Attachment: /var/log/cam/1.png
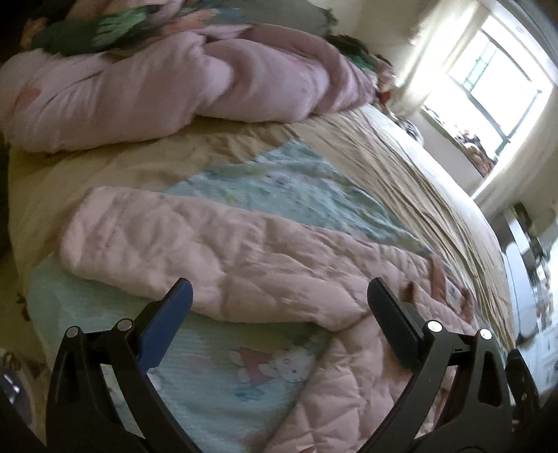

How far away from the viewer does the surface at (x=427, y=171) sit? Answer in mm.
930 mm from the camera.

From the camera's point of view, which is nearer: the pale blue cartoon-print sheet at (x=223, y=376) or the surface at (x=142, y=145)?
The pale blue cartoon-print sheet at (x=223, y=376) is closest.

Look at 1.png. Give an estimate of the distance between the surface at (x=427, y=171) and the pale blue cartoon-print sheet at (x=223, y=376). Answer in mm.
The distance is about 1216 mm.

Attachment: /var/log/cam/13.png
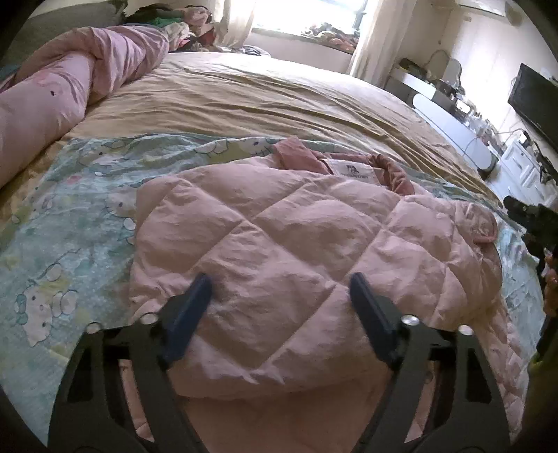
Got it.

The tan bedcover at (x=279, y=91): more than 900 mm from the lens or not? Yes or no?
No.

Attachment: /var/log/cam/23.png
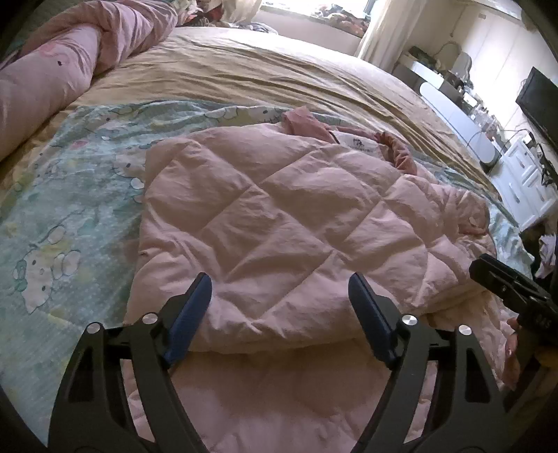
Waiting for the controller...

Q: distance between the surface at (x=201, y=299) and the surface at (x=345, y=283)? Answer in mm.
Roughly 84 mm in a straight line.

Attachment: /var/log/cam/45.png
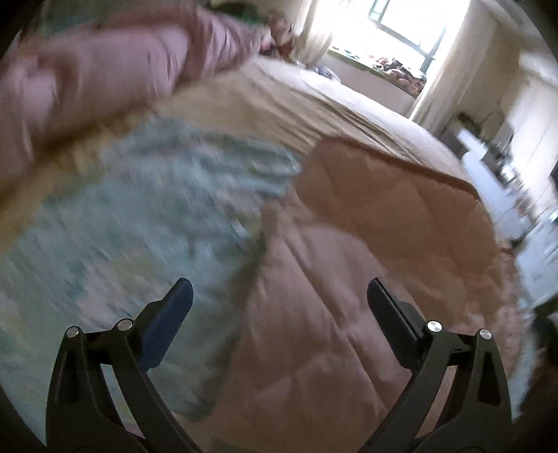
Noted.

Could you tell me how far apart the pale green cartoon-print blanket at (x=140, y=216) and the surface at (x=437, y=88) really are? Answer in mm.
roughly 2811 mm

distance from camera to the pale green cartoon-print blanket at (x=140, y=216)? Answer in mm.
Maybe 224 mm.

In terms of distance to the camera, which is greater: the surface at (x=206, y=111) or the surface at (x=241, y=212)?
It would be the surface at (x=206, y=111).

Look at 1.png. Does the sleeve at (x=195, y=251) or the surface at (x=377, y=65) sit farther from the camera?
The surface at (x=377, y=65) is further away.

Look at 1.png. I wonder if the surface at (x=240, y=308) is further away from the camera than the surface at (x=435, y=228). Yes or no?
No.

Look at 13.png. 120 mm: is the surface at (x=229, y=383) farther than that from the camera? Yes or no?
No.

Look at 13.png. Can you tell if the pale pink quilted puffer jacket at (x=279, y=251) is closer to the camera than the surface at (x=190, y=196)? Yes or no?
Yes.

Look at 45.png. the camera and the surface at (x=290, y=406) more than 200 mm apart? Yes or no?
No.

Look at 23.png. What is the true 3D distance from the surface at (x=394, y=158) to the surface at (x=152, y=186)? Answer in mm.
The distance is about 345 mm.

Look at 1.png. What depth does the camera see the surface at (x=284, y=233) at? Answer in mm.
About 313 mm.

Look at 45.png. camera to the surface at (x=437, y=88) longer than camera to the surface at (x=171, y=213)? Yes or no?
Yes.

